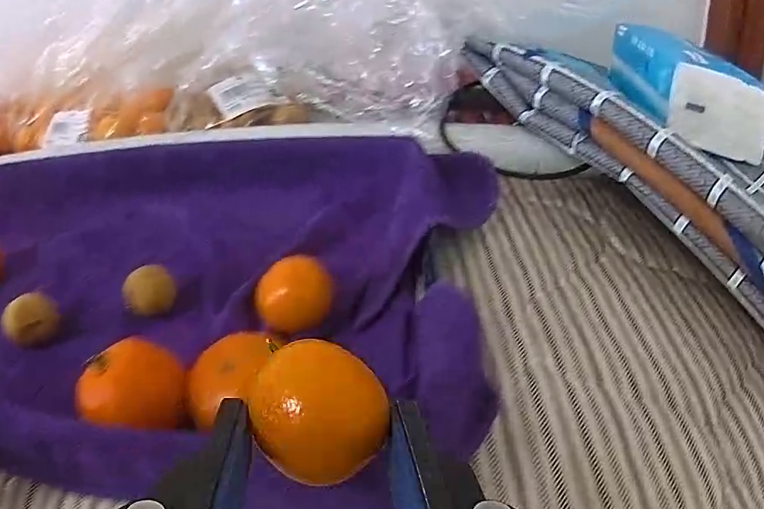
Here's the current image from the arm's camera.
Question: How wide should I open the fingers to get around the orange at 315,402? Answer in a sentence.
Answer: Measured across, the orange at 315,402 comes to 1.3 inches.

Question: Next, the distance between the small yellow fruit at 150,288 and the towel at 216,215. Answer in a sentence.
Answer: Measured in 3D, the distance from the small yellow fruit at 150,288 to the towel at 216,215 is 3.0 inches.

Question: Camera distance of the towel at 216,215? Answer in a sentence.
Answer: Measured from the camera, the towel at 216,215 is 11.7 inches away.

